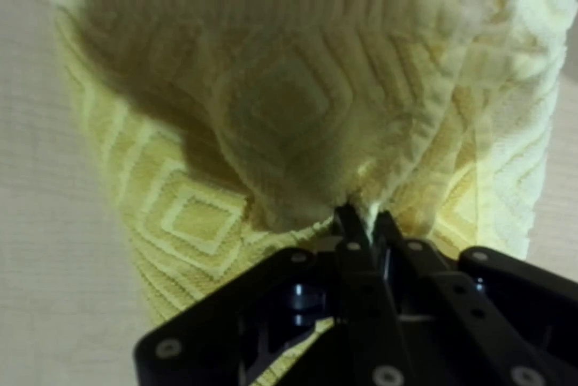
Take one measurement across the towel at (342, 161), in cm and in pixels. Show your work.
Real size ~ 18.5 cm
Opposite edges: (100, 161), (546, 161)
Size in pixels = 546 - 100 = 446 px
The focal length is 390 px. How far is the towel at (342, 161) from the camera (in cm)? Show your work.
Depth = focal length * real size / size in pixels = 390 * 18.5 / 446 = 16.2 cm
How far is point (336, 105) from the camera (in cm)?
15.4
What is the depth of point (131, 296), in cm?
20.7
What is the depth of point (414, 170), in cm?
15.2
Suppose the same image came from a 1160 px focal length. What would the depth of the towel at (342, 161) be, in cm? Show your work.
Depth = focal length * real size / size in pixels = 1160 * 18.5 / 446 = 48.1 cm
